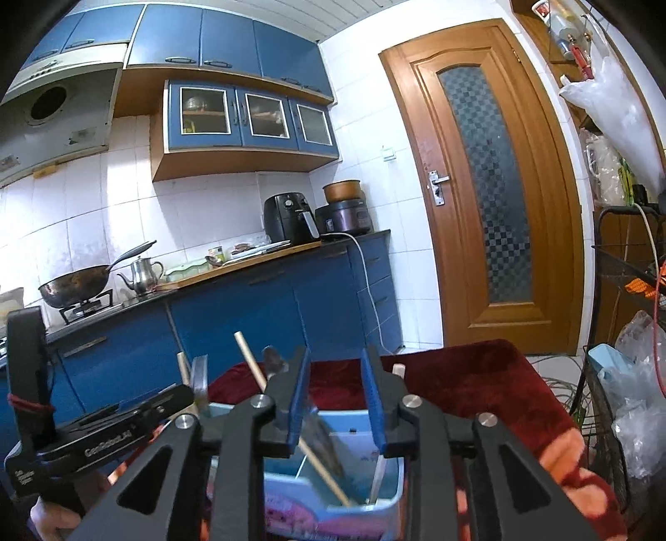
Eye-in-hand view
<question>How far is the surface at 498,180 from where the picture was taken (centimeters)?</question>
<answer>96.5 cm</answer>
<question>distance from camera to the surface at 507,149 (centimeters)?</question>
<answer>88.3 cm</answer>
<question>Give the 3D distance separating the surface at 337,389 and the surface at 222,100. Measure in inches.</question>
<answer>50.7 in</answer>
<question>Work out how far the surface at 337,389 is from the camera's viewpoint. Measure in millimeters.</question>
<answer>376 mm</answer>
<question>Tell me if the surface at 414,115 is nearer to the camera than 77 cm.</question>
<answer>No</answer>
